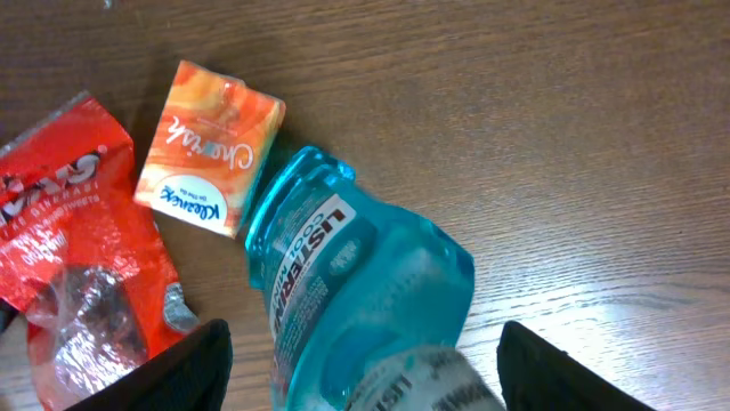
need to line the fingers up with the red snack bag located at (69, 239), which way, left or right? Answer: left
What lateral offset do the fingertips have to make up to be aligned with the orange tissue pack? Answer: left: 77 mm
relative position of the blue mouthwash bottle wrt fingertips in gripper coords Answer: left: 2 mm, up: 7 mm and forward: 14 mm
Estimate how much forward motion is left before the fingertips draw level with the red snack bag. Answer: 83 mm
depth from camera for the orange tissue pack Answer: 187 mm
